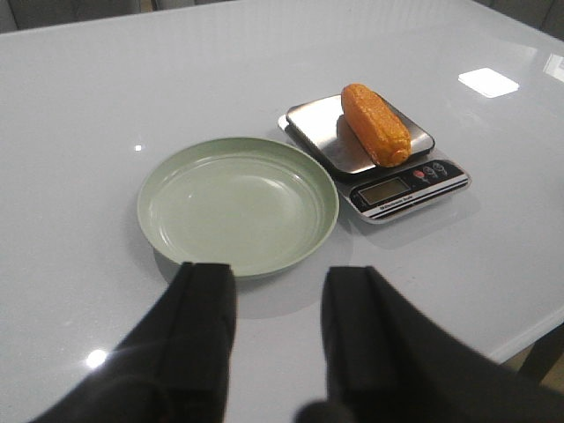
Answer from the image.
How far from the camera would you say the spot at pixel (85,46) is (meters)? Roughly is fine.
0.73 m
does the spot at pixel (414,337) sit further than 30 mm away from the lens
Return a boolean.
True
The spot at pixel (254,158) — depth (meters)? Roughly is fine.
0.50 m
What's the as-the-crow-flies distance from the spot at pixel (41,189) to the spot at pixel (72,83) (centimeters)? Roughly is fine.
24 cm
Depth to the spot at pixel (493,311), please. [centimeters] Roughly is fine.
38 cm
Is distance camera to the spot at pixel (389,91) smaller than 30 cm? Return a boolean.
False
